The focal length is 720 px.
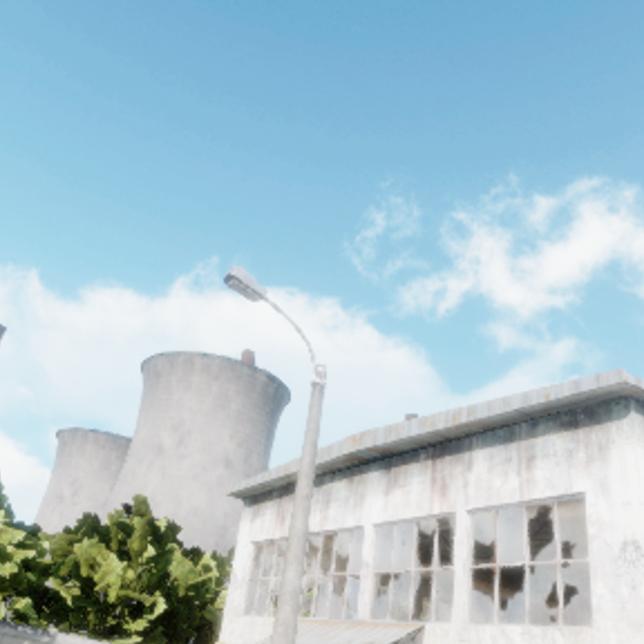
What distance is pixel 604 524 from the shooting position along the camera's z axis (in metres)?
15.8

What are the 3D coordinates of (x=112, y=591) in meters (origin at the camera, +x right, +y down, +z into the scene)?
(-8.98, 11.20, 30.83)

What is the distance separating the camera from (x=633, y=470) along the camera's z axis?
51.1 ft

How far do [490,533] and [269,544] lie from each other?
8.78 metres

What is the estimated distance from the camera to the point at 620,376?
1576 cm

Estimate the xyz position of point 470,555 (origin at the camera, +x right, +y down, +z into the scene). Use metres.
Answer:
(3.55, 5.67, 18.94)

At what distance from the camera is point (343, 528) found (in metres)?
24.0

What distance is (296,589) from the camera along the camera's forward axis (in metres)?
12.9

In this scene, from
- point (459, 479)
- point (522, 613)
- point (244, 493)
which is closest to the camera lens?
point (459, 479)

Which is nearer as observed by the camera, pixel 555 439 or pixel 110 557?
pixel 555 439

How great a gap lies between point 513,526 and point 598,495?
13413 millimetres

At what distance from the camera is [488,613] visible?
3543cm

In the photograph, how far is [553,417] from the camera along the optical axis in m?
17.8

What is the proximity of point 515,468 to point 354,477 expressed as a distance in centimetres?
712

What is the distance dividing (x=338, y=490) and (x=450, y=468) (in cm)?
557

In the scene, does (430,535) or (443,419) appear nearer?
(443,419)

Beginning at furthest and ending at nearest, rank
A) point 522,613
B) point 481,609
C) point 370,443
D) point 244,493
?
point 481,609 → point 522,613 → point 244,493 → point 370,443

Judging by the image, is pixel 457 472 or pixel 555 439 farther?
pixel 457 472

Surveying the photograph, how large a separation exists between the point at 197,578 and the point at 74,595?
6.47 meters

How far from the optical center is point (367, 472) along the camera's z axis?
23.7 meters

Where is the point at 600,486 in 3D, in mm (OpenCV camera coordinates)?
(5722, 3341, 16146)

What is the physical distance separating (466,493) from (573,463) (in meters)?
3.47

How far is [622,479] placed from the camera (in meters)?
15.7
